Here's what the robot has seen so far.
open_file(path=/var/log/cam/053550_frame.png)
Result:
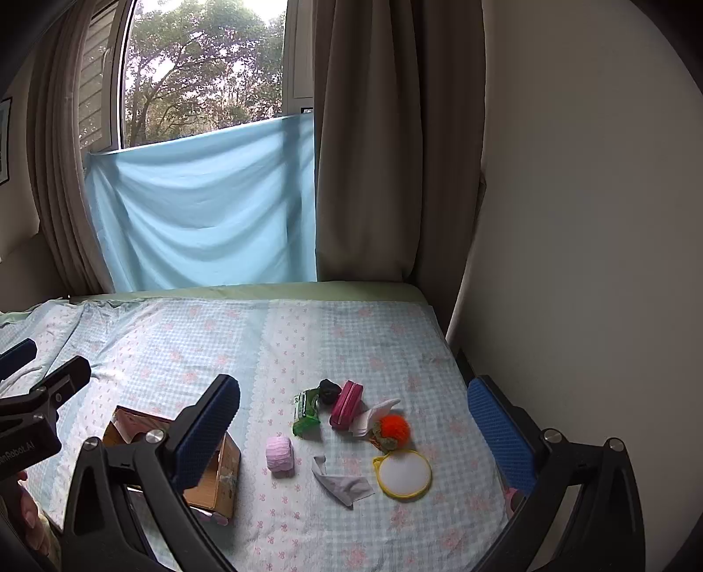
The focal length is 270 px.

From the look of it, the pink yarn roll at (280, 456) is 45.7 cm from the camera.
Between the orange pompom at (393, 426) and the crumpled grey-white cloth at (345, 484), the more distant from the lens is the orange pompom.
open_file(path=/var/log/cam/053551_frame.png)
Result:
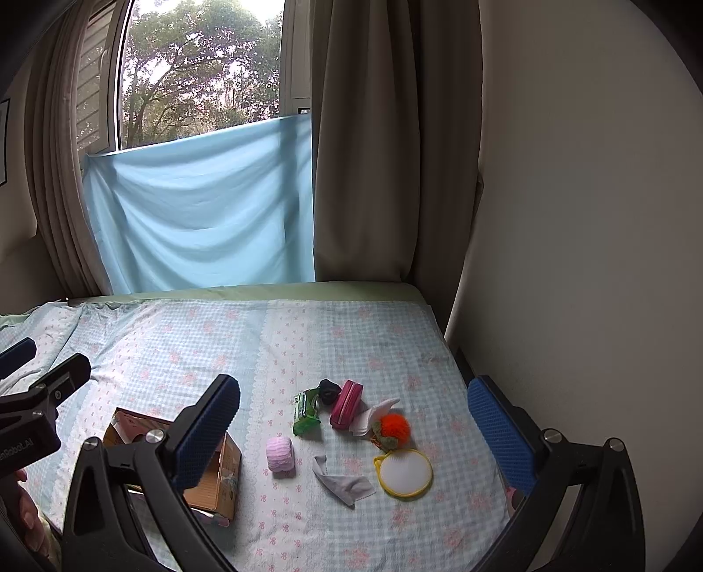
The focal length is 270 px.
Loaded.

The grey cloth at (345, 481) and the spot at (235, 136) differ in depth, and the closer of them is the grey cloth at (345, 481).
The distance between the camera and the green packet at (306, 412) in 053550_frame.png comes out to 53.5 cm.
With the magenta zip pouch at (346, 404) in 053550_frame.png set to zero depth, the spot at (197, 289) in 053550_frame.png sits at 43.2 cm.
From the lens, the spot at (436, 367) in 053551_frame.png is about 69.4 cm away.
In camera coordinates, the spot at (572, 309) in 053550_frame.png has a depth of 43.9 cm.
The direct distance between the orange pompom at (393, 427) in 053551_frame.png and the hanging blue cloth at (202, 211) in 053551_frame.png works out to 111.8 cm.
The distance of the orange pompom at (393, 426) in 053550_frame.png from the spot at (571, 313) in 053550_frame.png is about 45.5 cm.
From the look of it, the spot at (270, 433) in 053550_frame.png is 53.7 cm from the camera.
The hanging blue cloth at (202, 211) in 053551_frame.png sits 101.8 cm from the camera.
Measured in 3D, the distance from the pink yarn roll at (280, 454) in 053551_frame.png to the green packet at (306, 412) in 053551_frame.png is 10.9 cm.
